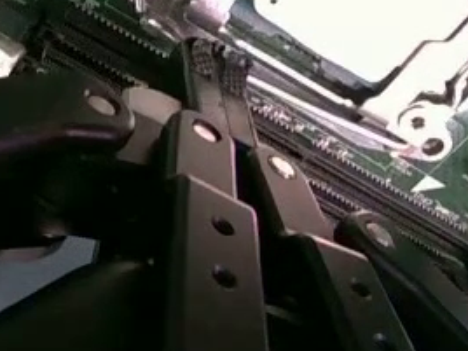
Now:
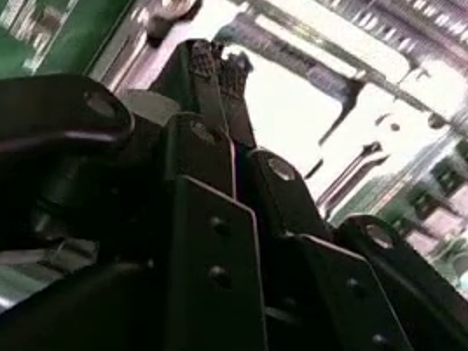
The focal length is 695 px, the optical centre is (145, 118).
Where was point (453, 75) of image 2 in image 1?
out of view
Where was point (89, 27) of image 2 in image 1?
out of view
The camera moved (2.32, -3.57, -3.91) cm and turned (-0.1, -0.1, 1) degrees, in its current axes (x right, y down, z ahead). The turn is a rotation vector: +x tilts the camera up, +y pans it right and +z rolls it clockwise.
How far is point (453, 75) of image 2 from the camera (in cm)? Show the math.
In image 1: out of view, so can't triangulate
Depth by eye ≈ 18.2 cm
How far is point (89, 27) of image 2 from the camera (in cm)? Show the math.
In image 1: out of view, so can't triangulate
Depth by eye ≈ 17.8 cm
